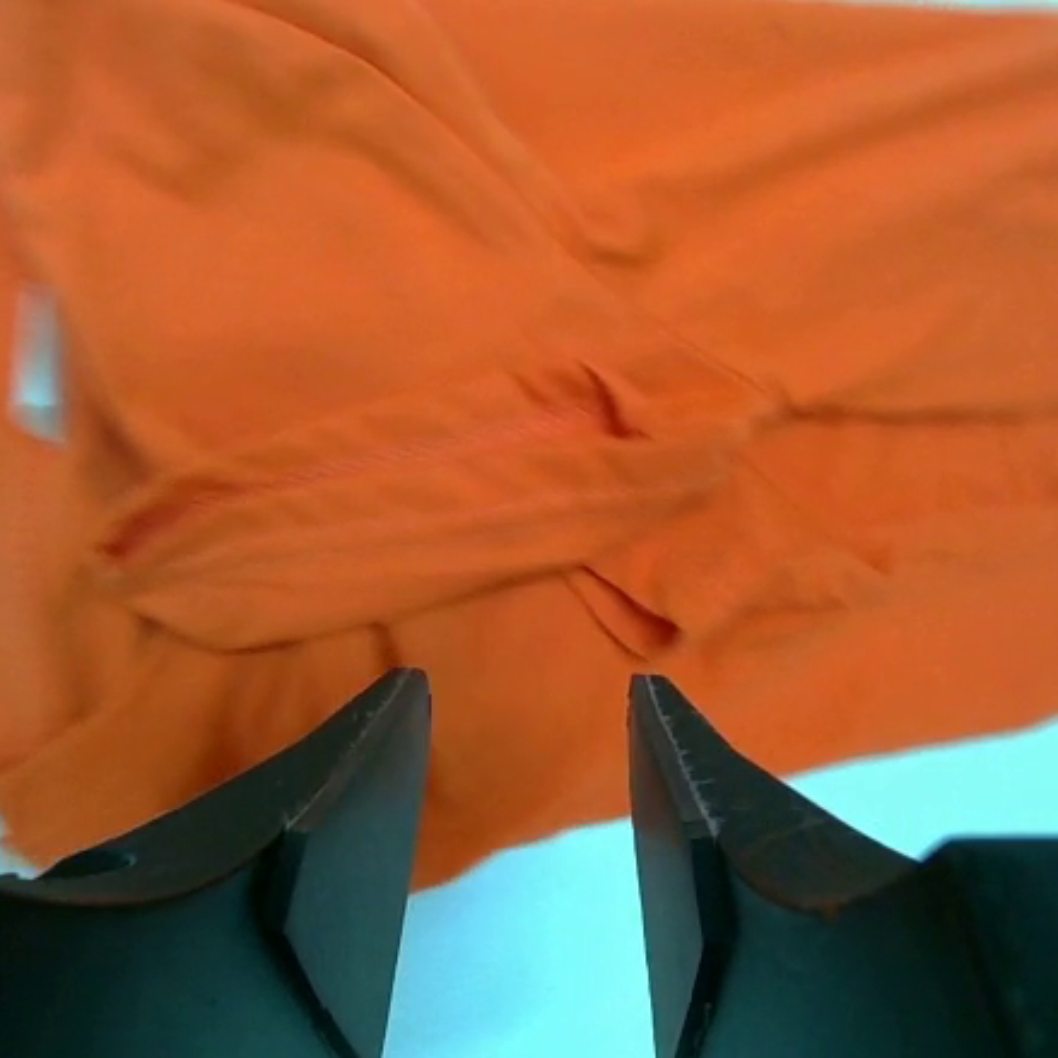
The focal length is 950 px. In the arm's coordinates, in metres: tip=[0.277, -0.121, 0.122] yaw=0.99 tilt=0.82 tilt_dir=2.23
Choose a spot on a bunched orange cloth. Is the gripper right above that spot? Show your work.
Bunched orange cloth: at (601, 362)
Going straight down, the gripper lands at: (409, 607)
Error right in the picture ~ 0.051 m
Error up in the picture ~ 0.064 m
Picture right, in the arm's axes = (cos(yaw), sin(yaw)) = (cos(0.99), sin(0.99)) = (0.549, 0.836)
Picture up, in the arm's axes = (-sin(yaw), cos(yaw)) = (-0.836, 0.549)
Move = error right * picture right + error up * picture up = 0.051 * (0.549, 0.836) + 0.064 * (-0.836, 0.549) = (-0.026, 0.078) m
Target = tip + move = (0.277, -0.121) + (-0.026, 0.078) = (0.251, -0.043) m
Distance to move = sqrt((-0.026)**2 + 0.078**2) = 0.082 m
Lined up (within 0.02 m)? 0.082 >= 0.02, so no
